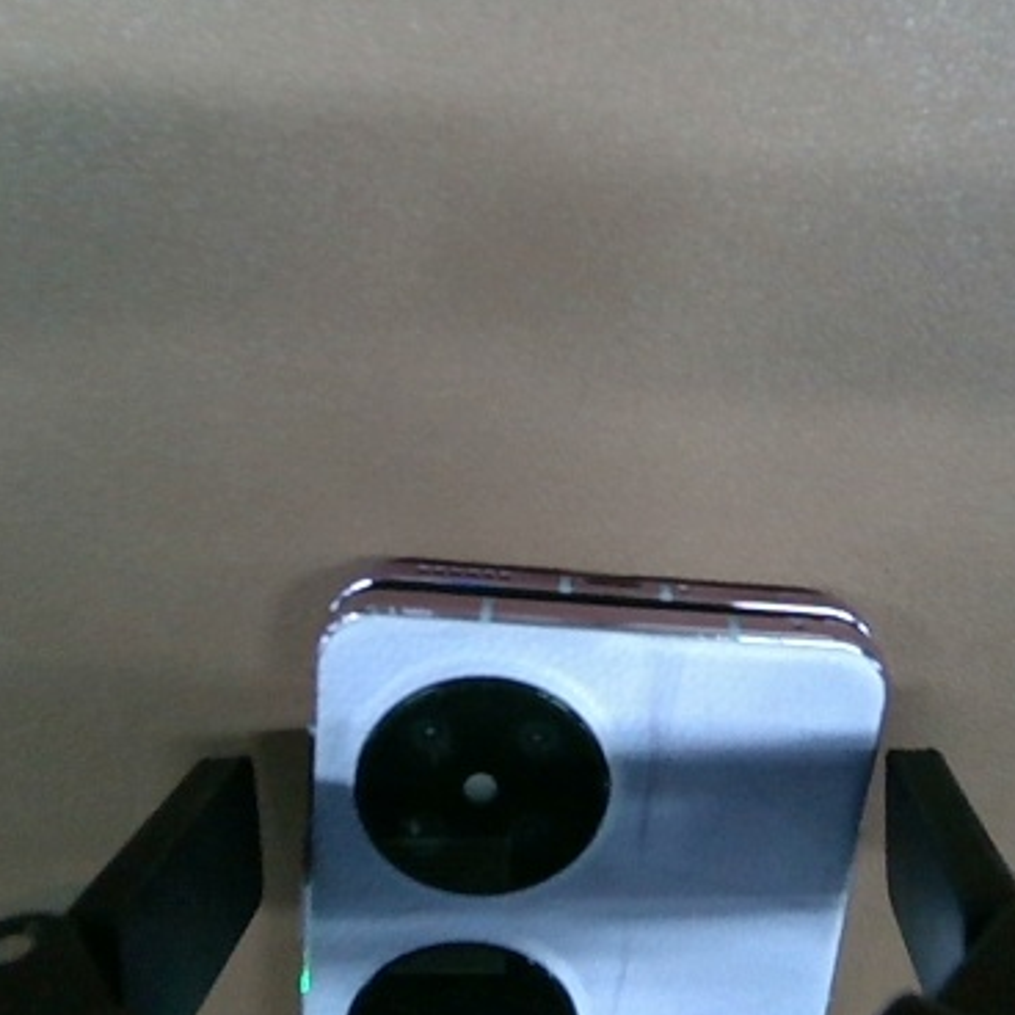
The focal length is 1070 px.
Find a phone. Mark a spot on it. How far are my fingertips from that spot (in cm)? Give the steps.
Where the fingertips would meet: pixel (573, 770), depth ~ 16.4 cm
Phone: pixel (591, 784), depth ~ 13.3 cm
Forward = object depth - fingertip depth = 13.3 - 16.4 = -3.1 cm
Right of the fingertips ~ 0.4 cm
Down from the fingertips ~ -0.9 cm
Distance = sqrt(forward**2 + right**2 + down**2) = sqrt((-3.1)**2 + 0.4**2 + (-0.9)**2) = 3.3 cm
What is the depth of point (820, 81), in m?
0.132
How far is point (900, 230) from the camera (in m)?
0.137
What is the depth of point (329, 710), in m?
0.129
